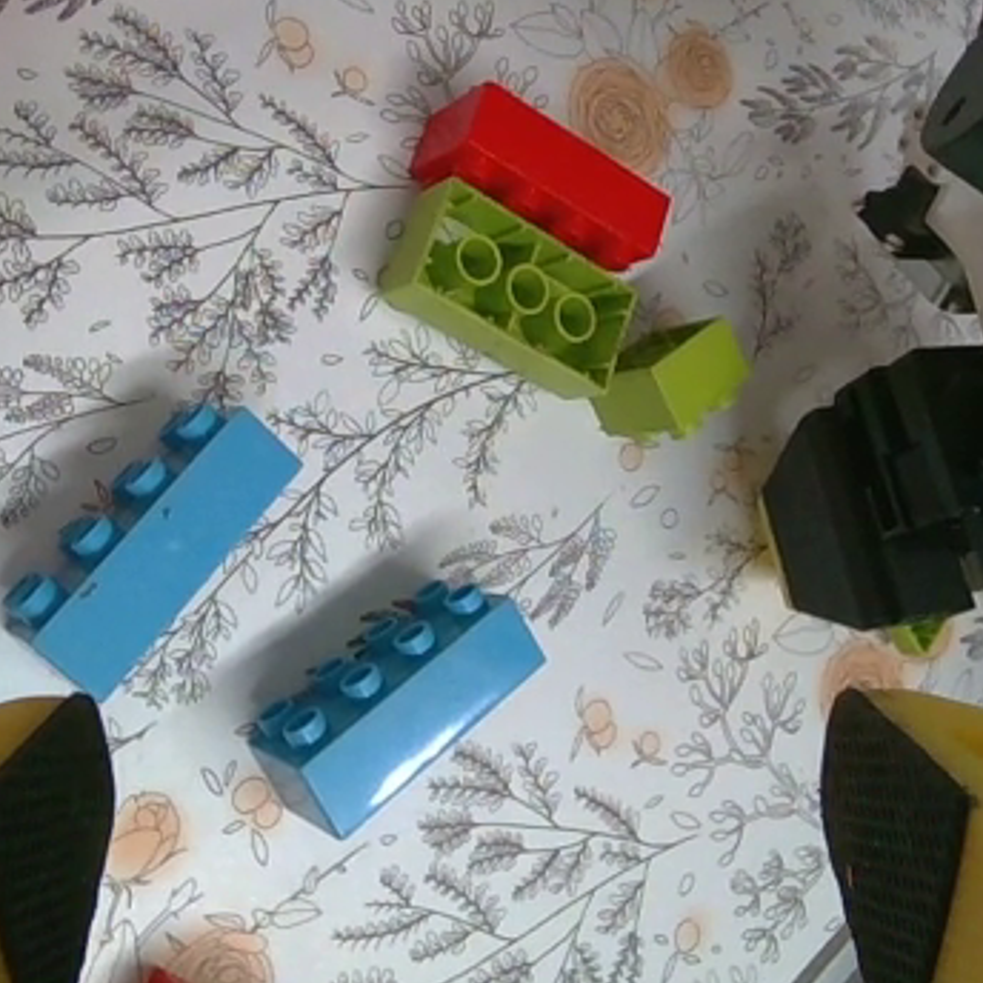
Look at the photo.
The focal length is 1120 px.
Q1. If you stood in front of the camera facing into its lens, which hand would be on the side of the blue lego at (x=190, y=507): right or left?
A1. right

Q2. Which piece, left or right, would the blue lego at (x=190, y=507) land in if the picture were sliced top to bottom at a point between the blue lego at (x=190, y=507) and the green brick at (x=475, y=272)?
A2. left

